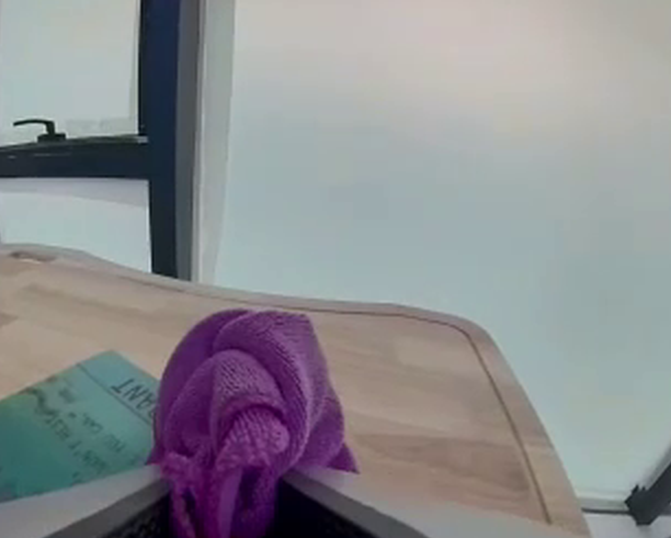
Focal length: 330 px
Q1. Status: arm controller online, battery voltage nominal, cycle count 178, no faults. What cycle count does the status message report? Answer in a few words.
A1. 178 cycles

Q2. From this vantage point, how far off is the cloth at x=237, y=409? (in millimeters) Tell me briefly.
A2. I'd say 84 millimetres.

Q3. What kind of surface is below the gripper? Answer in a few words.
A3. A light wooden board

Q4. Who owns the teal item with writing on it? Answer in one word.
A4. Unknown

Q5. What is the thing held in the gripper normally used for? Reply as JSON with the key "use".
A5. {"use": "wiping and cleaning surfaces"}

